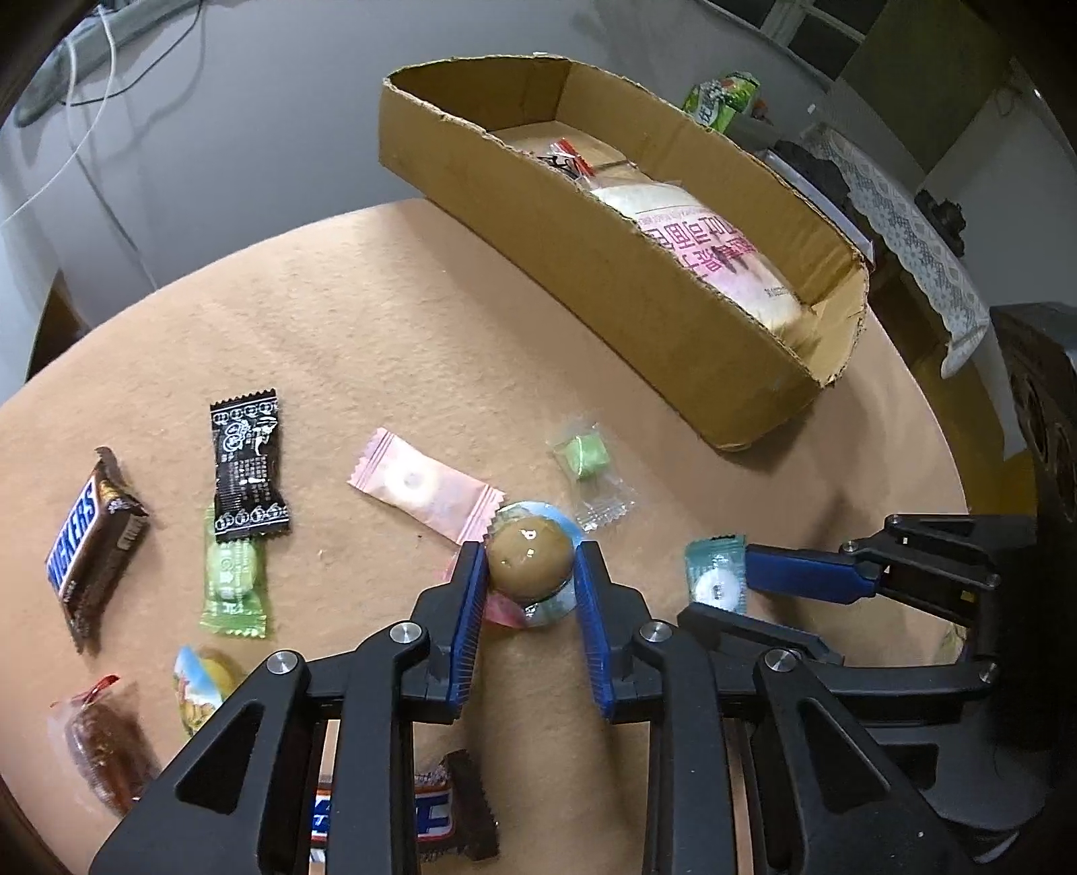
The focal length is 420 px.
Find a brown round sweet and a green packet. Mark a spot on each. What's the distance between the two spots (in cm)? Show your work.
Brown round sweet: at (529, 554), depth ≈ 11.7 cm
Green packet: at (233, 603), depth ≈ 9.9 cm
Offset across the image ≈ 9.5 cm
Depth offset = 11.7 - 9.9 = 1.8 cm
Distance = sqrt(offset across the image^2 + depth offset^2) = sqrt(9.5^2 + 1.8^2) = 9.7 cm
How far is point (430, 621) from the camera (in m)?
0.08
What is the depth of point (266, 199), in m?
0.42
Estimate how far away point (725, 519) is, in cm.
15.5
